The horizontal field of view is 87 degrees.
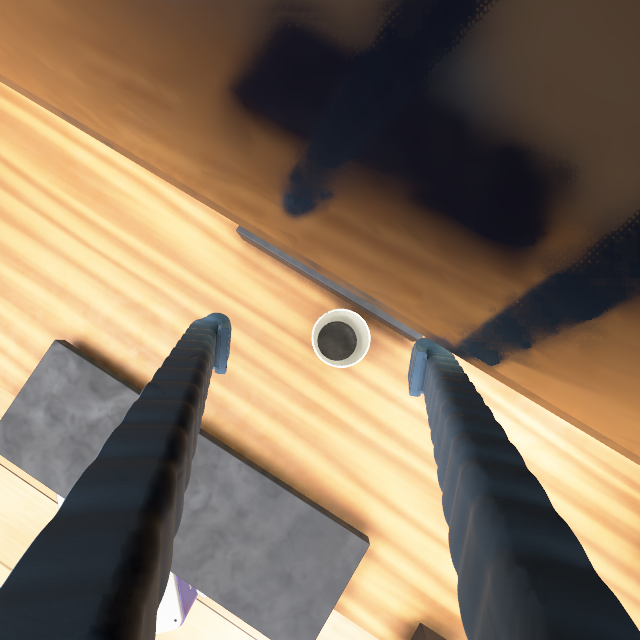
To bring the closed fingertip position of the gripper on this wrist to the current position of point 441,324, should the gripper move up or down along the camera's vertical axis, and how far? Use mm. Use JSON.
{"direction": "up", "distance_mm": 27}

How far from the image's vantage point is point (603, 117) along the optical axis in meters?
0.032

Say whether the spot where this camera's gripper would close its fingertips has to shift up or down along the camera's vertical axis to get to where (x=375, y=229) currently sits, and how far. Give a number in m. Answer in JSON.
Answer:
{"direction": "up", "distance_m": 0.051}

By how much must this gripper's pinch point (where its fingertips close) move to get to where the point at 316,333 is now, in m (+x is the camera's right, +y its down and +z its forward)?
(-0.005, -0.010, 0.158)

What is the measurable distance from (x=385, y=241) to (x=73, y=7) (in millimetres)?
82

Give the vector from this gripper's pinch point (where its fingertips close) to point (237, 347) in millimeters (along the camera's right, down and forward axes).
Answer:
(-131, 15, 224)

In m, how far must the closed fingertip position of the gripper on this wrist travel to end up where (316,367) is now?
0.224

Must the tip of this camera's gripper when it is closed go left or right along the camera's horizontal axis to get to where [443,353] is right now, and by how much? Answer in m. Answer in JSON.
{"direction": "right", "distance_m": 0.101}

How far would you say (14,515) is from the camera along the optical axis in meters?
1.241

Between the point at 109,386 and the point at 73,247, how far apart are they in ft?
0.792

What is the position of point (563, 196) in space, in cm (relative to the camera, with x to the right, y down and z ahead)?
(3.1, -1.6, 4.2)

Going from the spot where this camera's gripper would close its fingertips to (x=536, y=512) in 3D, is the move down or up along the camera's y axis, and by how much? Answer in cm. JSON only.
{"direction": "down", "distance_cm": 2.1}

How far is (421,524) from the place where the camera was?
1.633 feet

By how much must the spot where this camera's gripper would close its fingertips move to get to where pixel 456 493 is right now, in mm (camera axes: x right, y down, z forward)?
(44, 28, -193)

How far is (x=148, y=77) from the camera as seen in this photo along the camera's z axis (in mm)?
78

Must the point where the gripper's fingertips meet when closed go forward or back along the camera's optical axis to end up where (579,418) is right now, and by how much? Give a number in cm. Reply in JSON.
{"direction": "back", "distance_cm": 15.7}

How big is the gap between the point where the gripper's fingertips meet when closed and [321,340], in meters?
0.219

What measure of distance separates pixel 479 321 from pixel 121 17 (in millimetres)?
111

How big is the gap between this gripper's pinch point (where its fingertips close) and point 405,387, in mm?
263

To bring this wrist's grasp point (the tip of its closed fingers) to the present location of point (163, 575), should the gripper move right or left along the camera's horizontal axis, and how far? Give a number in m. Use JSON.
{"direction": "left", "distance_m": 0.038}
